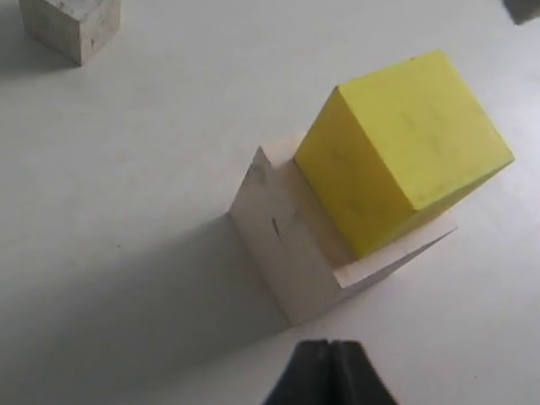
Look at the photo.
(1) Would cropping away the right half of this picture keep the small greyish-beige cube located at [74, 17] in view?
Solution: yes
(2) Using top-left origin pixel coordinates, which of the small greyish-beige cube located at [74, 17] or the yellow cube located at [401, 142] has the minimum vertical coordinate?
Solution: the small greyish-beige cube
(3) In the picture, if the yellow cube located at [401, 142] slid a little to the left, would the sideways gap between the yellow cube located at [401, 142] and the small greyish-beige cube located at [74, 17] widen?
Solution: no
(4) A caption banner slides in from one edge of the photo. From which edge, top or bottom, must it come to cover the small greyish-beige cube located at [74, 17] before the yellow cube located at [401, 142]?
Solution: top
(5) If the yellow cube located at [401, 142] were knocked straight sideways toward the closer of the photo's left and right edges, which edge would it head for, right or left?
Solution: right
